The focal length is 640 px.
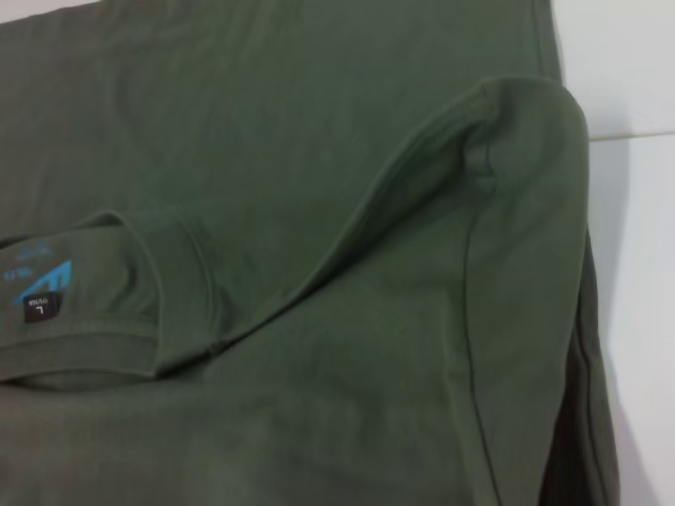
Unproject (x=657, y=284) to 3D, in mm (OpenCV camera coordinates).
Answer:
(119, 11, 244)

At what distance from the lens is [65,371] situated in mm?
297

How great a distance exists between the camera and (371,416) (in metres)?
0.242

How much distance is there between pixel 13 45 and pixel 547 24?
400 millimetres

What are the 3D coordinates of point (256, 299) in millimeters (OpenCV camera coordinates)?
(-40, 20, 290)

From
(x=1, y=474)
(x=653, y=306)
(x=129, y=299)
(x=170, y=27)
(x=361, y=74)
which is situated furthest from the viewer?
(x=170, y=27)

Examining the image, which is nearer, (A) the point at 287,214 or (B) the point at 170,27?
(A) the point at 287,214

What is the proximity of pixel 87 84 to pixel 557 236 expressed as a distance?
33.2cm

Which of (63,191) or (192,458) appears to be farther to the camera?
(63,191)

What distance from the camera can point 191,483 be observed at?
248 millimetres

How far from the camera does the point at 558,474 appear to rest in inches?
8.52

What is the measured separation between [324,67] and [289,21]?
6.1 centimetres

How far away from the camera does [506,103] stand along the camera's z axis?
0.285 meters

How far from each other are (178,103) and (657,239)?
27.9 cm

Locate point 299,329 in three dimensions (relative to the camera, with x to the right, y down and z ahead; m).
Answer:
(-0.019, 0.032, 0.274)

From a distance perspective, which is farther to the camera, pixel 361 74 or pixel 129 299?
pixel 361 74

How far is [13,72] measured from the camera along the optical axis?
475 mm

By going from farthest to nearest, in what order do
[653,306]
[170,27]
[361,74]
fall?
[170,27]
[361,74]
[653,306]

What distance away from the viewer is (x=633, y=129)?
0.948 feet

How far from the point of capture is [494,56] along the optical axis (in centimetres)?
34.3

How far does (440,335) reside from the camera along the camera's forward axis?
0.253 meters

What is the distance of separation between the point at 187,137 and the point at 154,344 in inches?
5.39

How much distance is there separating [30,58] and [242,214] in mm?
271
